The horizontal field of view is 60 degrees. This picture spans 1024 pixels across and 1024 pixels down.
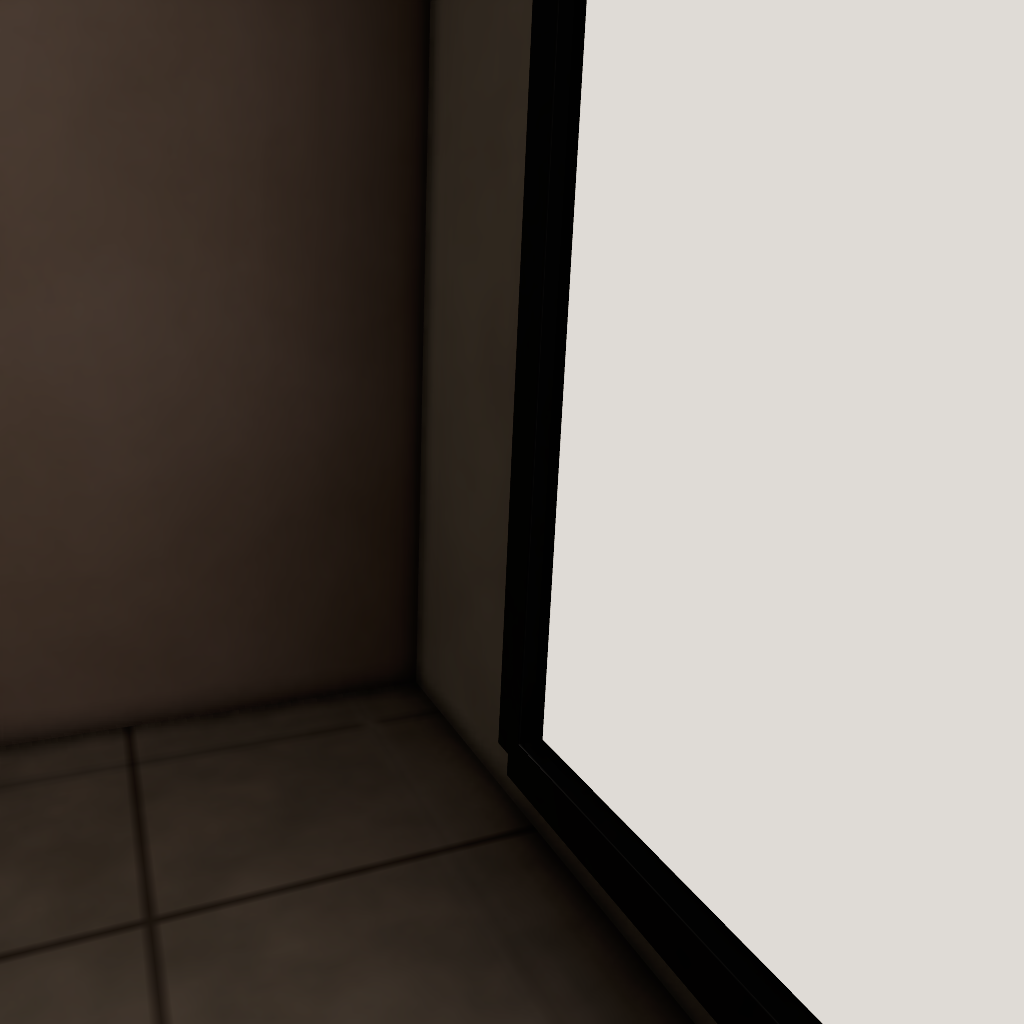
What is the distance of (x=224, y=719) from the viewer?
1196mm

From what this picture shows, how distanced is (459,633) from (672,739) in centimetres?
48.8

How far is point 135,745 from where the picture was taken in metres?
1.12

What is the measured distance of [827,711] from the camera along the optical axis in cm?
55.8

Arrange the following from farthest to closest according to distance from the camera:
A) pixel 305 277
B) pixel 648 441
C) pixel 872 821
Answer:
pixel 305 277
pixel 648 441
pixel 872 821

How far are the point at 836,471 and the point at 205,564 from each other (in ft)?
2.84

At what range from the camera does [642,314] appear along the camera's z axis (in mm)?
714

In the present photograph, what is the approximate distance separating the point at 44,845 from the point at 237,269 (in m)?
0.68

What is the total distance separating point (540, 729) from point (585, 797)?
11.3cm

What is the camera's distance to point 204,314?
3.558 ft

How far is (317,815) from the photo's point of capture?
3.256 ft

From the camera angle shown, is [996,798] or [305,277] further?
[305,277]

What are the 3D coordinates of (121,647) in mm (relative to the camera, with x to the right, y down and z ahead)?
(-501, 174, 1138)

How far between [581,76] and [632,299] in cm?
21.4

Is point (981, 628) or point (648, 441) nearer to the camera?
point (981, 628)

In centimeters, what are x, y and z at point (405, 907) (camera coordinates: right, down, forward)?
(-10.2, 38.0, 85.3)

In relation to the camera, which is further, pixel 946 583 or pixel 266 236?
pixel 266 236

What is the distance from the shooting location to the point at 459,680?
1.17 metres

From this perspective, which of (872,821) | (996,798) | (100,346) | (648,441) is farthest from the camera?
(100,346)

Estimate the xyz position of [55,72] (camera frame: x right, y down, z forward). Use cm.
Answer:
(-49.5, -47.6, 96.1)

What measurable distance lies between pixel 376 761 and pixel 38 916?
400mm

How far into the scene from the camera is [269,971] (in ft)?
2.52

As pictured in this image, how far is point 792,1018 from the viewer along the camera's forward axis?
583 mm
